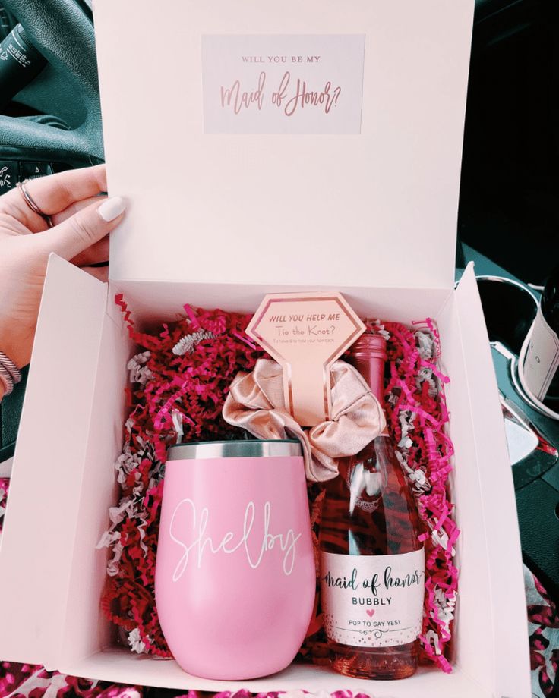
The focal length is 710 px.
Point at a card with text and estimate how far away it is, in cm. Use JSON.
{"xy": [282, 84], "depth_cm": 40.0}
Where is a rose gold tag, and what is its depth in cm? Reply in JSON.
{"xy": [306, 346], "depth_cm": 43.3}
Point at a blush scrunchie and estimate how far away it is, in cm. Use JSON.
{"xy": [322, 438], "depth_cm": 41.3}
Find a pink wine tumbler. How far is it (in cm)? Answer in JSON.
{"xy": [235, 558], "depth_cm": 35.7}
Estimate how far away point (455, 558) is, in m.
0.40
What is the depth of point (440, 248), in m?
0.41
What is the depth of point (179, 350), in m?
0.44
